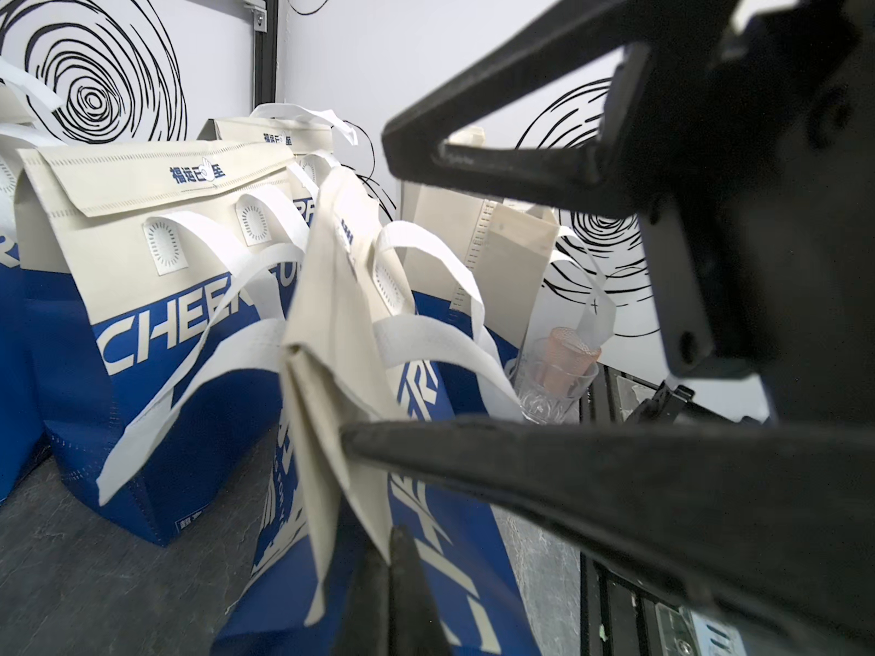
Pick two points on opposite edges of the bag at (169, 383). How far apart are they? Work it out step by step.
Real size ≈ 27.4 cm
Edges: (157, 142), (178, 533)
Apparent size = √((178 − 157)² + (533 − 142)²) = 392 px
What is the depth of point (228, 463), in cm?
33.9
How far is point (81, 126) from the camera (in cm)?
51.1
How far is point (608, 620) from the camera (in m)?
0.312
